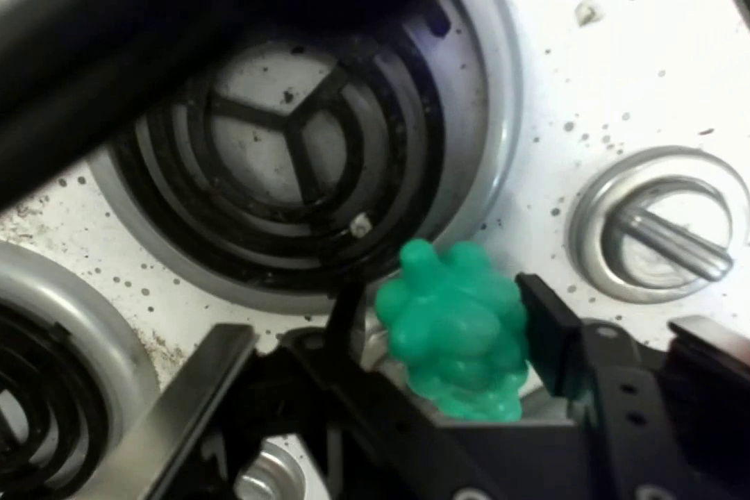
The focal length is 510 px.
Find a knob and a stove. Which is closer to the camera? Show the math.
Knob: pixel (662, 212), depth ≈ 15.2 cm
Stove: pixel (35, 380), depth ≈ 19.0 cm
Depths: 15.2 < 19.0
Answer: knob
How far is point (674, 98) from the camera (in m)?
0.146
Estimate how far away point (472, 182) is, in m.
0.151
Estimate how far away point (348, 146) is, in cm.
15.2
